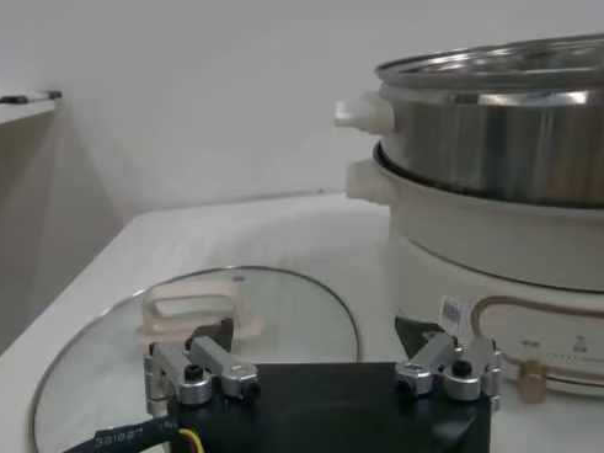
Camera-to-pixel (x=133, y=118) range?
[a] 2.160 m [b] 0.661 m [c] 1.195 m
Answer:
b
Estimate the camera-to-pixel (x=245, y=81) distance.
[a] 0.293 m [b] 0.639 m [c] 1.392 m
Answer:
b
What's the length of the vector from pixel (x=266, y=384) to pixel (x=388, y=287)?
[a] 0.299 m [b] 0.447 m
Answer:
a
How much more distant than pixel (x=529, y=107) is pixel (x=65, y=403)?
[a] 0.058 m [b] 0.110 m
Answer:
b
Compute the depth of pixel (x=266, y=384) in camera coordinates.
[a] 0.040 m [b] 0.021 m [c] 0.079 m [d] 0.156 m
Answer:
d
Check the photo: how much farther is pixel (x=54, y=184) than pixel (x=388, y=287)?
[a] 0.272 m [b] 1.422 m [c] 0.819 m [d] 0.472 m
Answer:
a
